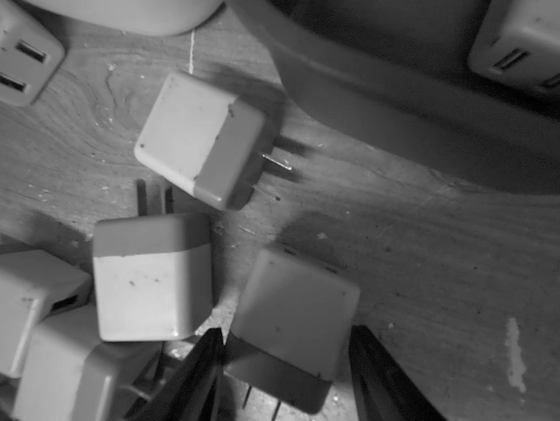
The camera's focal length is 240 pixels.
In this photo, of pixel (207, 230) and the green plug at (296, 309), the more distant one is pixel (207, 230).
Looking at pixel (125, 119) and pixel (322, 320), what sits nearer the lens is pixel (322, 320).
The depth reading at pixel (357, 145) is 0.11 metres.
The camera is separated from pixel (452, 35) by 0.10 metres.
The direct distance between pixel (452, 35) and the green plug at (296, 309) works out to 0.13 metres.
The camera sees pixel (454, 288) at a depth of 0.10 metres.
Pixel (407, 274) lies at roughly 0.10 metres from the camera.
